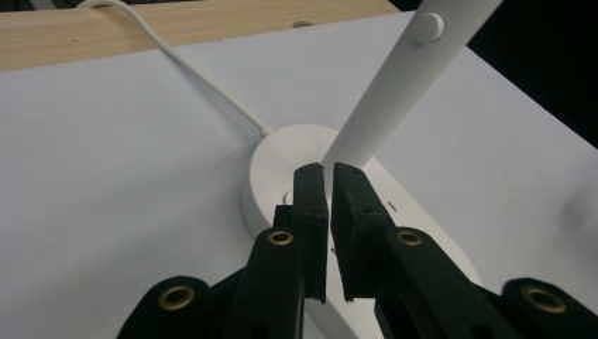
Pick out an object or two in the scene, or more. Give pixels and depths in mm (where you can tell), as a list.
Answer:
- table [140,27]: 290 mm
- white cable [191,64]

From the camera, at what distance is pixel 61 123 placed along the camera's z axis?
0.631 feet

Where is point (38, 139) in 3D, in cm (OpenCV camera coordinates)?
(-15.6, -1.8, 18.2)

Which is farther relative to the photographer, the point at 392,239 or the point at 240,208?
the point at 240,208

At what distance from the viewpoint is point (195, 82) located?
0.249 meters

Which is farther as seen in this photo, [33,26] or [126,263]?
[33,26]

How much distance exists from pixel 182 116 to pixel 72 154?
7.3cm

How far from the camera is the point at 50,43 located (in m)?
0.250

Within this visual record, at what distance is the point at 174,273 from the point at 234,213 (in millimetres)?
49

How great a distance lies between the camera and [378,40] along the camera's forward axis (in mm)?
396

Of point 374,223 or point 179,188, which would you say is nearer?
point 374,223

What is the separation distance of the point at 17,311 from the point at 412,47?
20.1cm

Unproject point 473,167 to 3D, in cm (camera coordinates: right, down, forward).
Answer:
(17.6, -0.3, 30.8)

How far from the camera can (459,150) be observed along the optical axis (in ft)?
1.038

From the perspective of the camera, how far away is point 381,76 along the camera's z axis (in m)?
0.129

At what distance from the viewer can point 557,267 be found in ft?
0.872

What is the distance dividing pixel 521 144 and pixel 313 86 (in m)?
0.266

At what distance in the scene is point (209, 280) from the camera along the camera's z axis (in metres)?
0.168
